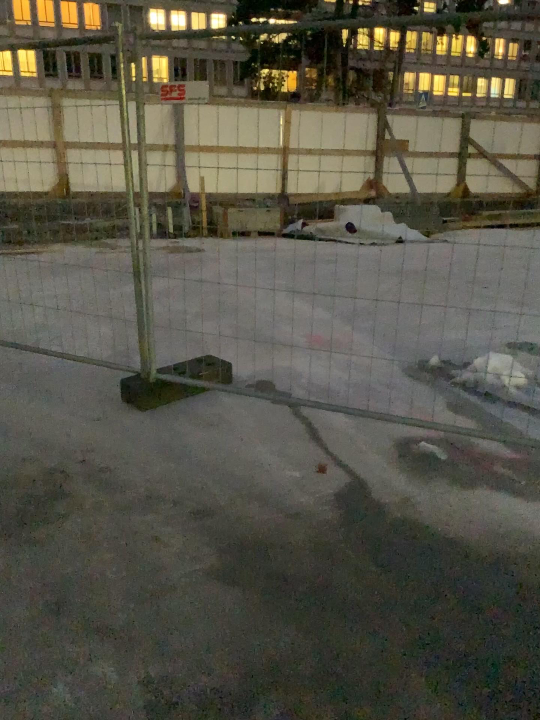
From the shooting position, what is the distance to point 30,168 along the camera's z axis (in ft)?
11.5

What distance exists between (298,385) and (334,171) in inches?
47.1

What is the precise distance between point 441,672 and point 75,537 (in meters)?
1.38

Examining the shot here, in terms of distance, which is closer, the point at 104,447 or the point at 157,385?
the point at 104,447

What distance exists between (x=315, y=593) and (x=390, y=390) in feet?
5.57

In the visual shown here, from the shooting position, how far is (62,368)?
4.01m

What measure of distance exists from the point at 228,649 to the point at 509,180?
2.11 metres

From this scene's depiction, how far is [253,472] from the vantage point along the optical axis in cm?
278

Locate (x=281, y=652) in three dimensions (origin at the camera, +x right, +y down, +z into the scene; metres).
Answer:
(0.04, 0.90, 1.79)

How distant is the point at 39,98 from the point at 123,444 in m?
1.96

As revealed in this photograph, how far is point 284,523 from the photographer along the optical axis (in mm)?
2408

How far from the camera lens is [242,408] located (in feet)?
11.3

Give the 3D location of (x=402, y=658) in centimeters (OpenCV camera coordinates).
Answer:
(40, 91, 178)

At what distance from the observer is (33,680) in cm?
168

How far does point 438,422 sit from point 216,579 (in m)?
1.56

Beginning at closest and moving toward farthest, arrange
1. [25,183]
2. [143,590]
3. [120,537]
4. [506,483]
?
[143,590], [120,537], [506,483], [25,183]

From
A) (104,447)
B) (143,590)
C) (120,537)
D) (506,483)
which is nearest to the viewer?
(143,590)

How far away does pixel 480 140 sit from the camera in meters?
2.50

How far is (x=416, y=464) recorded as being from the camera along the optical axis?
2875 mm

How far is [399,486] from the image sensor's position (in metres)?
2.68

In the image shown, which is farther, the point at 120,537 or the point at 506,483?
the point at 506,483

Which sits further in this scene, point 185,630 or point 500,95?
point 500,95

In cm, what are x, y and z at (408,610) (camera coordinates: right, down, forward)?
(46, 85, 195)
